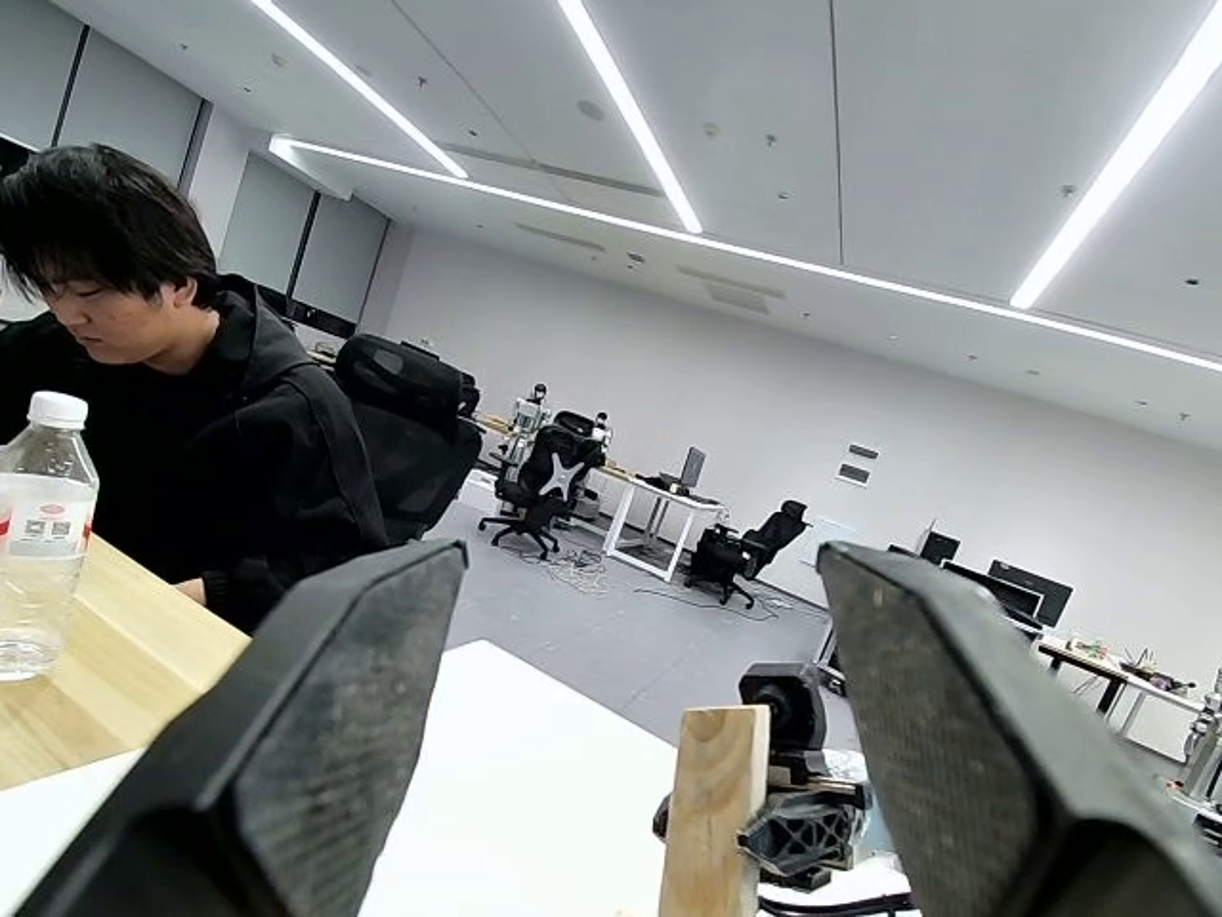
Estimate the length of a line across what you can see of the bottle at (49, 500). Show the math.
True size ≈ 22.3 cm
Edge pixels: (49, 392), (49, 669)
Apparent size = 669 - 392 = 277 px
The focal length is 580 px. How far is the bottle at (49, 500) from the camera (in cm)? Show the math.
Depth = focal length × true size / apparent size = 580 × 22.3 / 277 = 46.7 cm
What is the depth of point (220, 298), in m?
0.852
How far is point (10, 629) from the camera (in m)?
0.441
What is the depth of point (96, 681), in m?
0.478
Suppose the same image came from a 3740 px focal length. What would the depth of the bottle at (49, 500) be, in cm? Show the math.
Depth = focal length × true size / apparent size = 3740 × 22.3 / 277 = 301.1 cm
